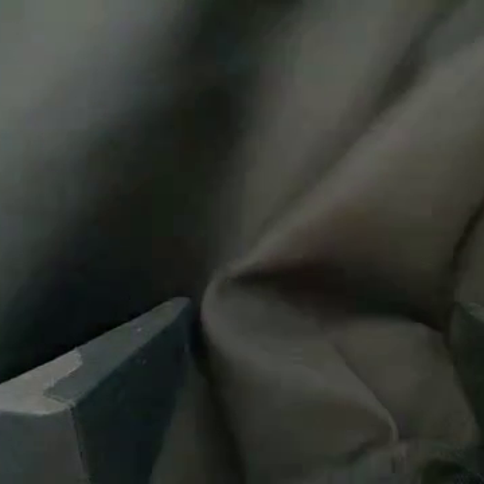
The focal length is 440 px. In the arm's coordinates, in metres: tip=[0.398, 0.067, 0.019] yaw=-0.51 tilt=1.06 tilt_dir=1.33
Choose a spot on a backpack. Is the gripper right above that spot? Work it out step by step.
Backpack: at (295, 202)
Spot straight below the gripper: (330, 328)
Offset right in the picture ≈ 0.000 m
Offset up in the picture ≈ 0.026 m
Picture right, in the arm's axes = (cos(yaw), sin(yaw)) = (cos(-0.51), sin(-0.51)) = (0.873, -0.488)
Picture up, in the arm's axes = (-sin(yaw), cos(yaw)) = (0.488, 0.873)
Move = offset right * picture right + offset up * picture up = 0.000 * (0.873, -0.488) + 0.026 * (0.488, 0.873) = (0.013, 0.023) m
Goal = tip + move = (0.398, 0.067) + (0.013, 0.023) = (0.411, 0.090) m
Length of the move = sqrt(0.013^2 + 0.023^2) = 0.026 m
Lined up (within 0.02 m)? 0.026 >= 0.02, so no
